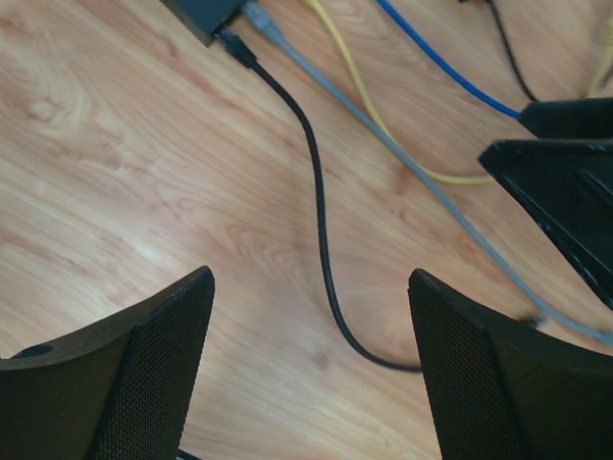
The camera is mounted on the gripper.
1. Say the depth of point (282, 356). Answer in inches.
About 12.9 inches from the camera.
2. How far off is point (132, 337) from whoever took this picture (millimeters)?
87 millimeters from the camera.
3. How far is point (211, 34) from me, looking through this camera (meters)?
Point (211, 34) sits about 0.284 meters away.
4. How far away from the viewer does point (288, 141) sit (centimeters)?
About 32.0 centimeters from the camera.
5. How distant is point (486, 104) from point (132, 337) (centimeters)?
That's roughly 36.3 centimeters.
